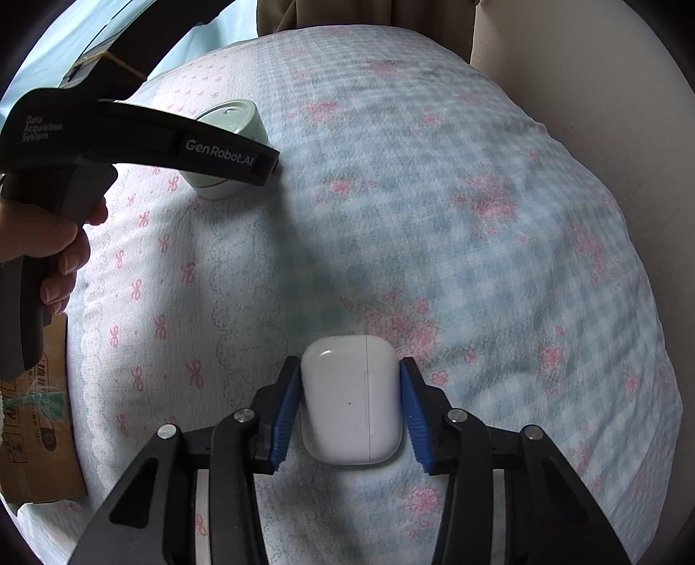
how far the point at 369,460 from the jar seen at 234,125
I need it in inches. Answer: 7.8 in.
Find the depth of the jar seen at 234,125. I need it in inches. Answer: 5.2 in.
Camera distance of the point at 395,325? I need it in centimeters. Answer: 12.8 cm.
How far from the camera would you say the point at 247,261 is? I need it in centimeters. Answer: 14.3 cm.
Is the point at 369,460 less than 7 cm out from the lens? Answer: Nope.
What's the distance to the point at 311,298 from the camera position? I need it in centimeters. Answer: 13.5 cm.
